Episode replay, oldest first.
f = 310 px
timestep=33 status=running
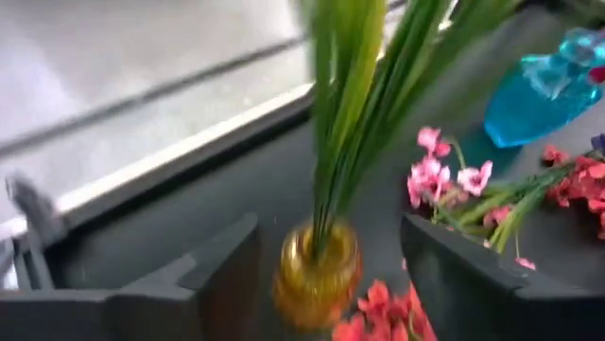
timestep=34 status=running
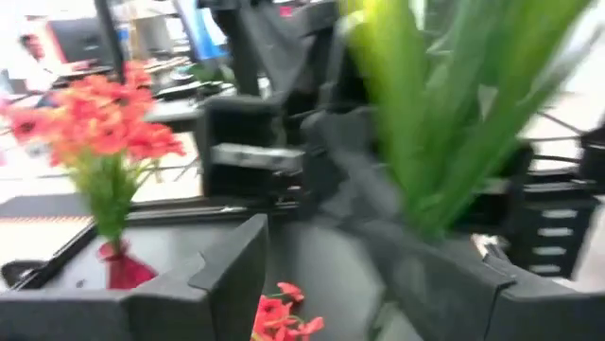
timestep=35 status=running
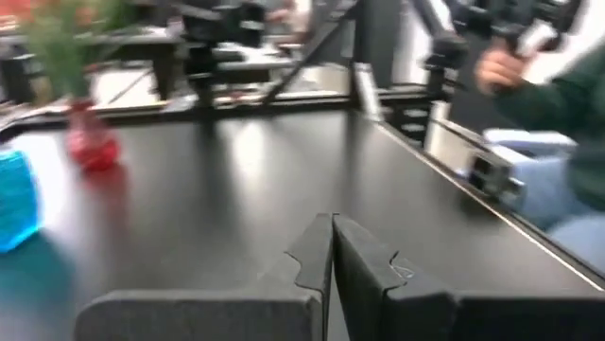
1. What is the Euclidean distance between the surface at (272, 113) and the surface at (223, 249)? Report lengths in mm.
445 mm
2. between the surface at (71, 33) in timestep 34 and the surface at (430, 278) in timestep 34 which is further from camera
The surface at (71, 33) in timestep 34
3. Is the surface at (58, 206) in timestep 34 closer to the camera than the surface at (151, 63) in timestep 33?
No
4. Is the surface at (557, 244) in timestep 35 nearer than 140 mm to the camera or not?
No
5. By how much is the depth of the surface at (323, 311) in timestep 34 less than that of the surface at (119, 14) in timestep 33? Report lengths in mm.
1469 mm
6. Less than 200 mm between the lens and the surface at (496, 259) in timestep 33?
Yes
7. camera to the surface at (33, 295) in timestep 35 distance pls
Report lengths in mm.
257 mm
